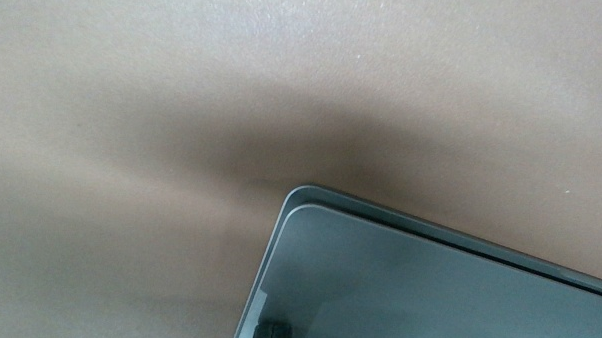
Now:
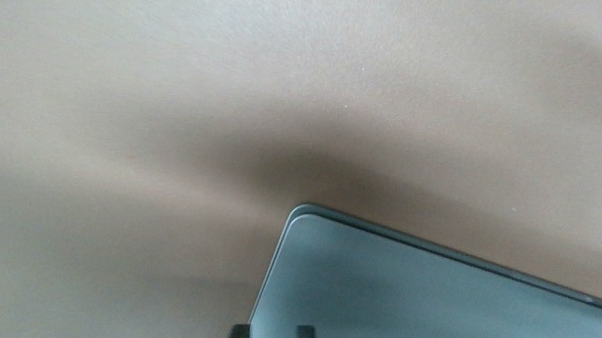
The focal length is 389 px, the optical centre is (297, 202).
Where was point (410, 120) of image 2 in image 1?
[440, 77]
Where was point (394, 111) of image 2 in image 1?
[419, 65]
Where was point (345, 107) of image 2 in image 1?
[354, 60]
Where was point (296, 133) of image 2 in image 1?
[290, 96]
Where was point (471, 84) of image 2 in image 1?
[523, 27]
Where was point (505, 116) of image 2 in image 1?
[565, 71]
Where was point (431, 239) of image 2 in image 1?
[463, 234]
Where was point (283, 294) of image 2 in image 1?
[276, 306]
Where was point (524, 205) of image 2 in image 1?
[583, 189]
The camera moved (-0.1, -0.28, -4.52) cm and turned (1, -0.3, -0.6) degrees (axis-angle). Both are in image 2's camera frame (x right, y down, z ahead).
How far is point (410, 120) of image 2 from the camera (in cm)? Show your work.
In image 1: (440, 77)
Lens distortion: small
With the camera's turn undone = (440, 77) rotated by (-1, 0.3, 0.6) degrees = (443, 86)
Shift in y = 86 - 120 = -34 px
Pixels from centre = 86 - 202 = -116 px
Depth = (focal length * move down - pixels from centre * move ahead) / shift = (389 * (-0.28) - (-116) * (-4.52)) / (-34) = (-108.92 - 524.32) / (-34) = -633.24 / (-34) = 18.6 cm
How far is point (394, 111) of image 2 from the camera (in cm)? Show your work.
In image 1: (419, 65)
Lens distortion: small
With the camera's turn undone = (419, 65) rotated by (-1, 0.3, 0.6) degrees = (422, 74)
Shift in y = 74 - 111 = -37 px
Pixels from centre = 74 - 202 = -128 px
Depth = (focal length * move down - pixels from centre * move ahead) / shift = (389 * (-0.28) - (-128) * (-4.52)) / (-37) = (-108.92 - 578.56) / (-37) = -687.48 / (-37) = 18.6 cm
